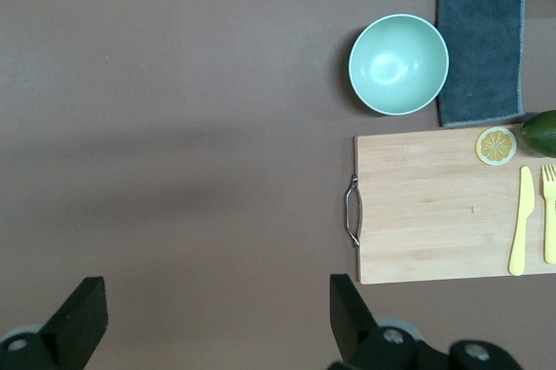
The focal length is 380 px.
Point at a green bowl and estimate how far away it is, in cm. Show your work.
Location: (400, 55)
Endpoints: (362, 101), (434, 28)
Size in the image = √((434 − 362)² + (101 − 28)²) = 103 px
Physical size ≈ 13.2 cm
Depth = focal length × physical size ÷ size in the image = 380 × 13.2 ÷ 103 = 48.7 cm
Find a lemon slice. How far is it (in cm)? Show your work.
Location: (495, 146)
Endpoints: (475, 146), (516, 146)
Size in the image = 516 − 475 = 41 px
Physical size ≈ 5.9 cm
Depth = focal length × physical size ÷ size in the image = 380 × 5.9 ÷ 41 = 54.7 cm
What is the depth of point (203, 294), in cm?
61.3
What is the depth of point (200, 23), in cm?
55.3
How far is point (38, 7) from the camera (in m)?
0.56
